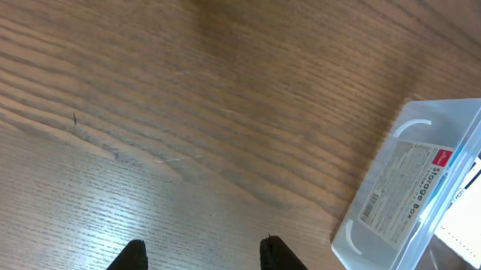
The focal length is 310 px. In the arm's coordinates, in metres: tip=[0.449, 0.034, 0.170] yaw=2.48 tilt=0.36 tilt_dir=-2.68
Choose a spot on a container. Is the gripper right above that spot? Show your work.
Container: pixel (443, 131)
Going straight down, the gripper lands at: (185, 154)
Error right in the image ≈ 0.187 m
Error up in the image ≈ 0.027 m
Image right, in the arm's axes = (cos(yaw), sin(yaw)) = (cos(2.48), sin(2.48)) = (-0.789, 0.614)
Image up, in the arm's axes = (-sin(yaw), cos(yaw)) = (-0.614, -0.789)
Move = error right · image right + error up · image up = 0.187 · (-0.789, 0.614) + 0.027 · (-0.614, -0.789) = (-0.164, 0.094) m
Target = tip + move = (0.449, 0.034) + (-0.164, 0.094) = (0.285, 0.128) m
Distance to move = √((-0.164)² + 0.094²) = 0.189 m
Lined up (within 0.02 m)? 0.189 ≥ 0.02, so no
